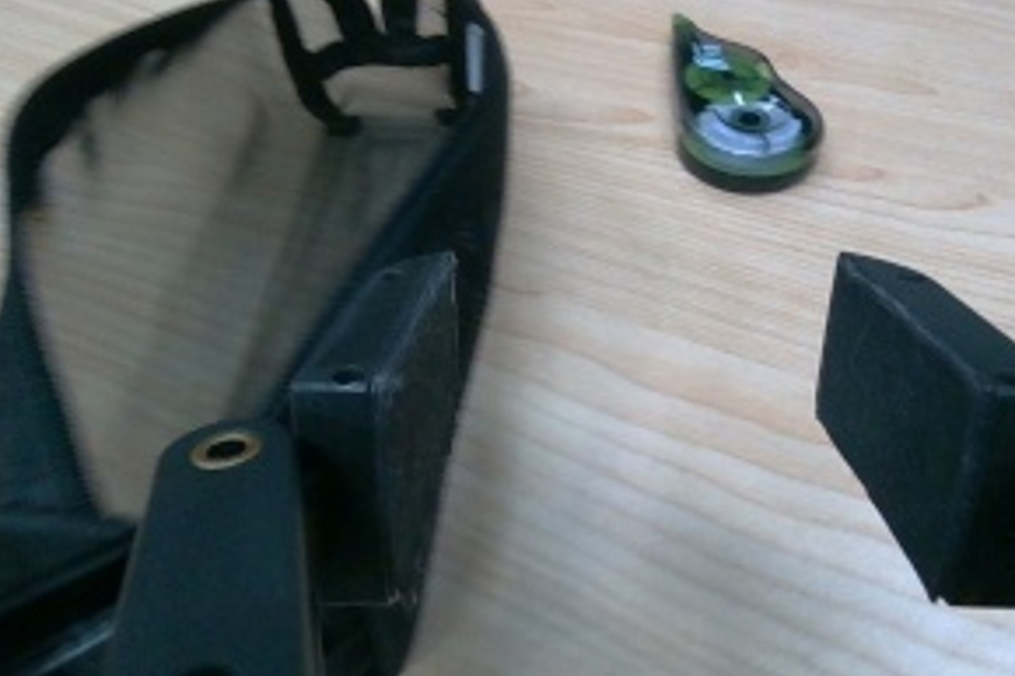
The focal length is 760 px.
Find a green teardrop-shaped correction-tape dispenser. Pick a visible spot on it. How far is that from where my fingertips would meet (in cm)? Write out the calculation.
Where the fingertips would meet: at (626, 324), depth ≈ 11.2 cm
Green teardrop-shaped correction-tape dispenser: at (750, 120), depth ≈ 25.8 cm
Ahead = object depth − fingertip depth = 25.8 − 11.2 = 14.6 cm
Right of the fingertips ≈ 5.4 cm
Down from the fingertips ≈ -6.0 cm
Distance = √(ahead² + right² + down²) = √(14.6² + 5.4² + (-6.0)²) = 16.7 cm
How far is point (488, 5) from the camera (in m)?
0.344
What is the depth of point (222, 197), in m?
0.256
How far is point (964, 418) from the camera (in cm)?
7.3
